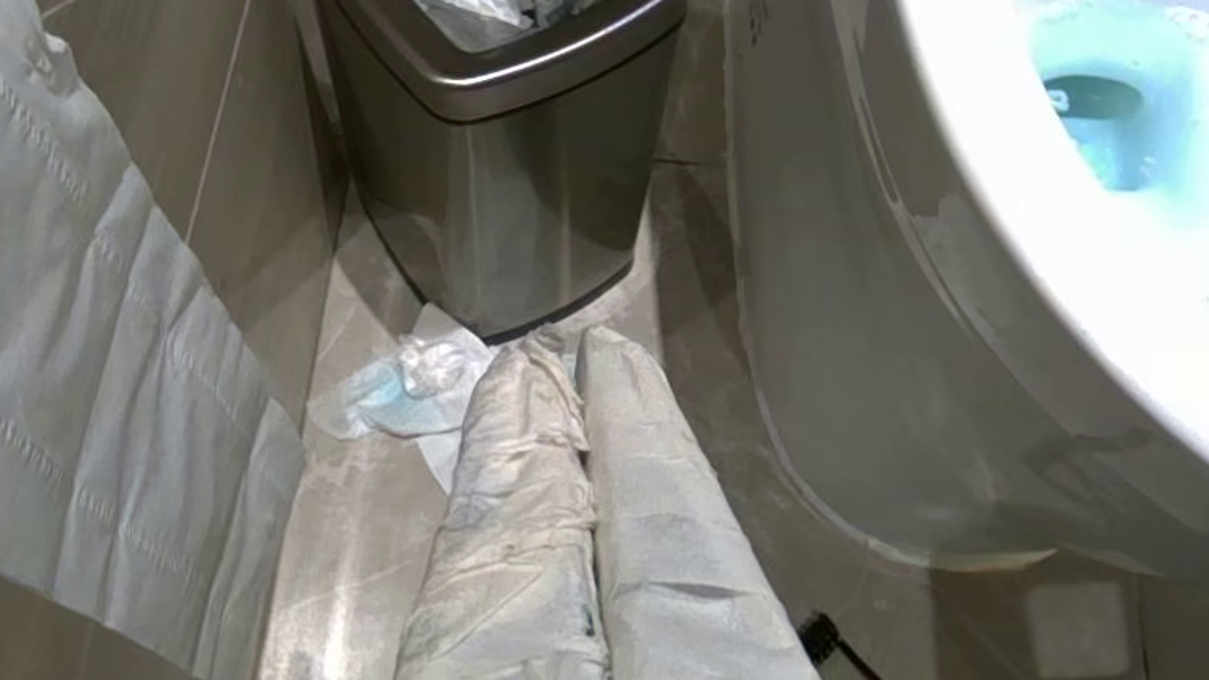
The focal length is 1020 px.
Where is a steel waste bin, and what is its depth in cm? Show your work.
Pixel: (485, 159)
Edge pixels: (337, 103), (676, 53)
Apparent span = √((676 − 337)² + (103 − 53)²) = 343 px
Actual span ≈ 23.1 cm
Depth = focal length × actual span ÷ apparent span = 1020 × 23.1 ÷ 343 = 68.7 cm
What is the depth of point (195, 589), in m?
0.342
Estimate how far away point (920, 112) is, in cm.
40.2
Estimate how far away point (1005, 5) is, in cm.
41.1
